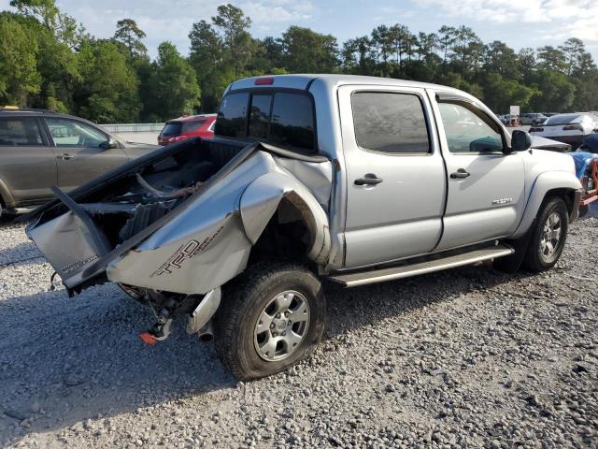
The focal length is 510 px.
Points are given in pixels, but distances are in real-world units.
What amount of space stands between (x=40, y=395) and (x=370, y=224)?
2535 millimetres

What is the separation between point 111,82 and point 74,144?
52.0 meters

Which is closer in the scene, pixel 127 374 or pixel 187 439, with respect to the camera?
pixel 187 439

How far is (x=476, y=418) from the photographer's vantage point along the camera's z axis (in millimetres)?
3094

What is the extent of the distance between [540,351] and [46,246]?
373 cm

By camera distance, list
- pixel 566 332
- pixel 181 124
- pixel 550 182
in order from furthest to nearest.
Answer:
pixel 181 124 > pixel 550 182 > pixel 566 332

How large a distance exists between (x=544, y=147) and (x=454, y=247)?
591 cm

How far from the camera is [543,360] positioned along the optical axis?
12.4 ft

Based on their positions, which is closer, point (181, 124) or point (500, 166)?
point (500, 166)

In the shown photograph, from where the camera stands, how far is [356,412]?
3.16 m

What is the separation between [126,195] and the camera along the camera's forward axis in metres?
4.35

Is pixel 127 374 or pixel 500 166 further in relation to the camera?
pixel 500 166

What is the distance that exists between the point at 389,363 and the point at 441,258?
1285 millimetres

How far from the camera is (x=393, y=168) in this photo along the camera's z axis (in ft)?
13.0

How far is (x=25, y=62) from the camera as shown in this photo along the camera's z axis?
46094 millimetres

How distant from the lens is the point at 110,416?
10.3 feet

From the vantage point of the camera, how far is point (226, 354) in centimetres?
329

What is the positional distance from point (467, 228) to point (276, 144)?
6.21 ft

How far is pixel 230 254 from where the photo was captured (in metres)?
3.17

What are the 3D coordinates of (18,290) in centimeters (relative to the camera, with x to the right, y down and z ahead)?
(-277, 65, 506)

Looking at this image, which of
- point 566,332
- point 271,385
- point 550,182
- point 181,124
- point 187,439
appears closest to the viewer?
point 187,439

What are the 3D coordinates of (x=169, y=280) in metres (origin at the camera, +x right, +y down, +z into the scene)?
(-0.75, 0.32, 2.99)

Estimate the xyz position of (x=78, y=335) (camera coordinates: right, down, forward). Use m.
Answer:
(-1.78, 0.89, 4.12)
